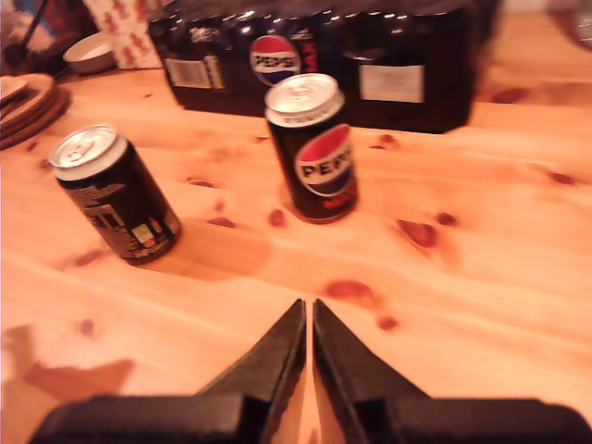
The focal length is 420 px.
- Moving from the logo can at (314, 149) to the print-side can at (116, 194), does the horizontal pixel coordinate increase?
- no
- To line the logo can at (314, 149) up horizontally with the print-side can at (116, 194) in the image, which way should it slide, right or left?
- left
